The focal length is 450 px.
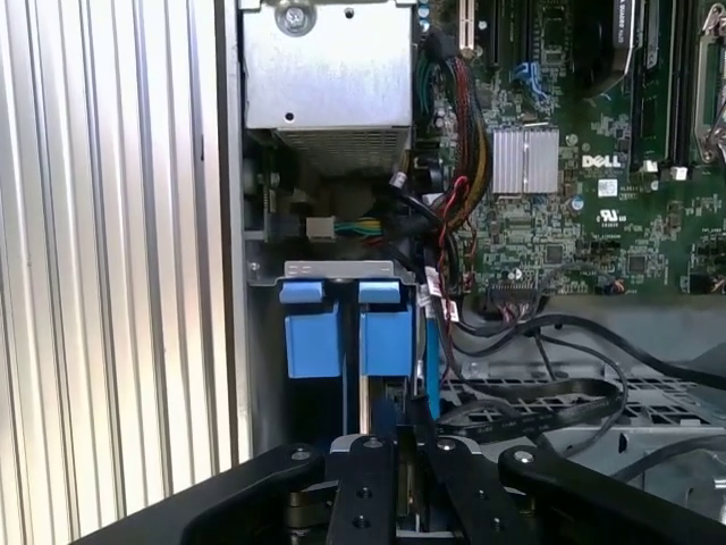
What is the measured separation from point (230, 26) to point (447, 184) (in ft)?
0.578

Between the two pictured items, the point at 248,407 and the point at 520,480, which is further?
the point at 248,407

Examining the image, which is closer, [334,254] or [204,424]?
[334,254]

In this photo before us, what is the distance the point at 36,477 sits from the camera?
0.347 m

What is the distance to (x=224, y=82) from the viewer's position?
16.6 centimetres

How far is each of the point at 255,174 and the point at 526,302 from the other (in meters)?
0.210

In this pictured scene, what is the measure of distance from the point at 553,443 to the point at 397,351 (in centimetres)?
12.4

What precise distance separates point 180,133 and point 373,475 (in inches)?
12.10

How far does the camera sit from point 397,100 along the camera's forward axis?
6.50 inches

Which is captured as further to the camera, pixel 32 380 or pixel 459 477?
pixel 32 380

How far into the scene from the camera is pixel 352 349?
19.6cm

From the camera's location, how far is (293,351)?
0.183 m

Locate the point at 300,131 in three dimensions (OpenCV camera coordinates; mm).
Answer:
(-23, -55, 168)

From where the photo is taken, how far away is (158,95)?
1.063 ft

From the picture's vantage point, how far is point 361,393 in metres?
0.193

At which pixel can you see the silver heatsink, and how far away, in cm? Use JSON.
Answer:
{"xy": [524, 159], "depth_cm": 30.1}

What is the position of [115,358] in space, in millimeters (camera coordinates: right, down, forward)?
(-188, 61, 339)

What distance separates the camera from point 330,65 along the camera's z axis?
164 millimetres
